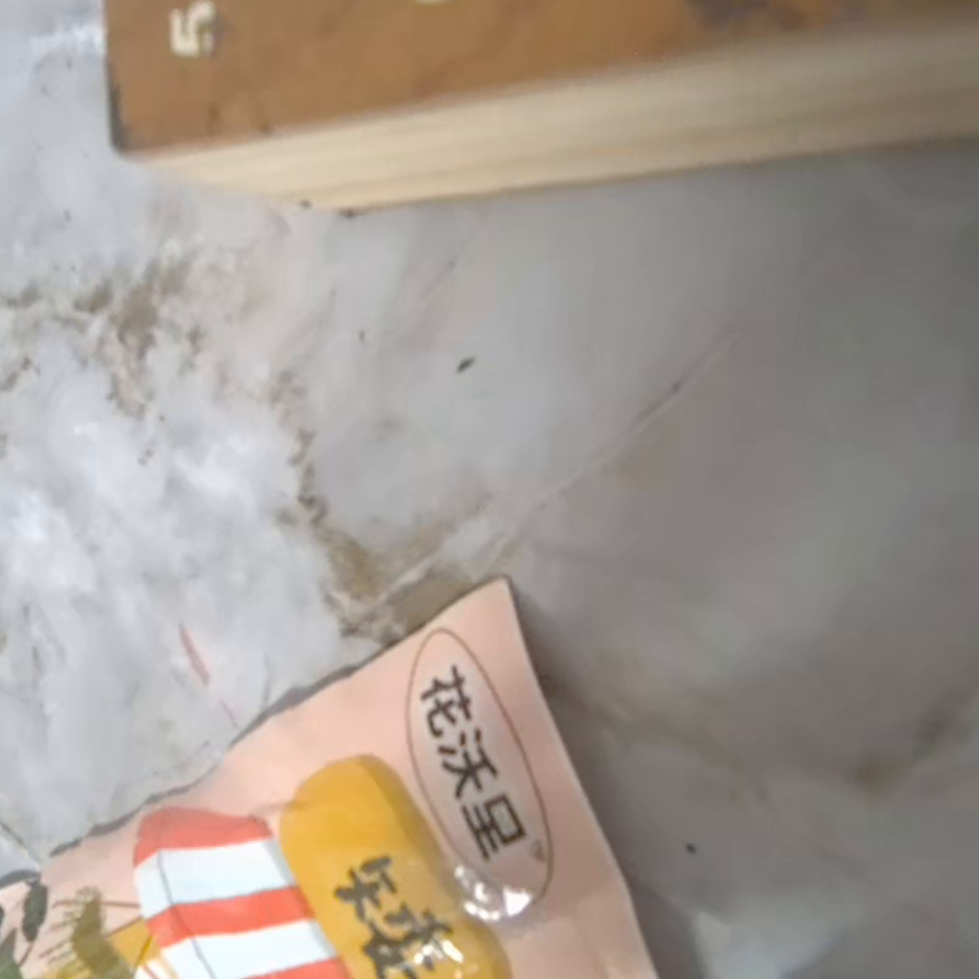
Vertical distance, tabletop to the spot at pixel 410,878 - 0.0 centimeters
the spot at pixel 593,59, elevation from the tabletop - 2.9 centimeters
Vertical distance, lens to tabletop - 9.0 centimeters
